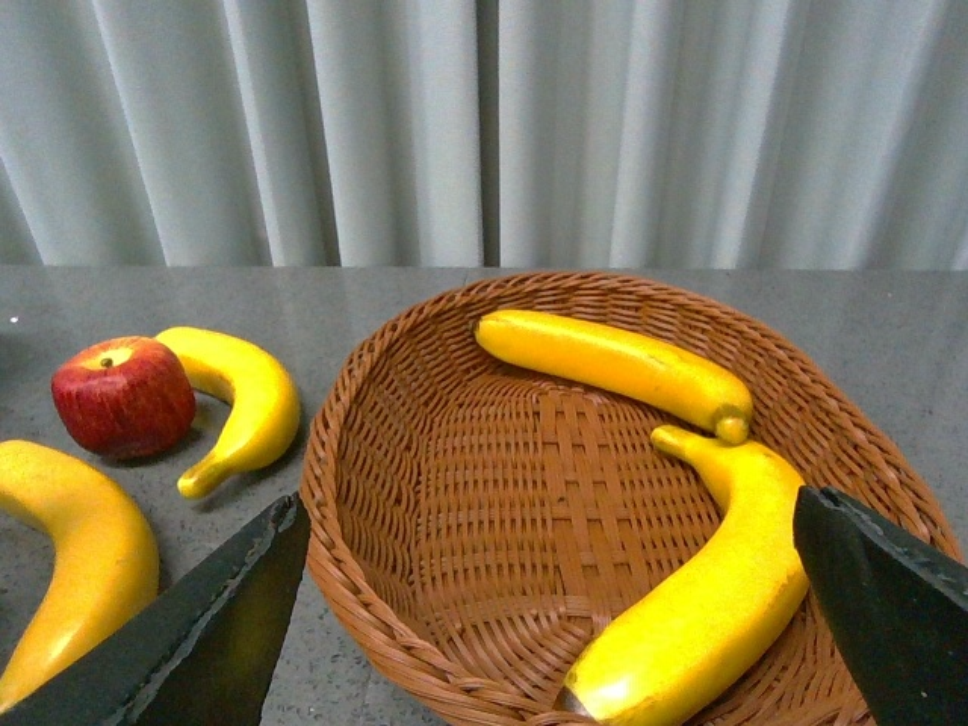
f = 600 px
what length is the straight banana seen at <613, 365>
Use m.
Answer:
around 0.175 meters
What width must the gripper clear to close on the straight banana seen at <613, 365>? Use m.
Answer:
That'd be about 0.040 meters.
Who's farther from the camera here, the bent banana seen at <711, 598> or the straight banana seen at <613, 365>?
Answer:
Probably the straight banana.
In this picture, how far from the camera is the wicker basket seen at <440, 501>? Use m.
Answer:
Looks like 0.310 meters.
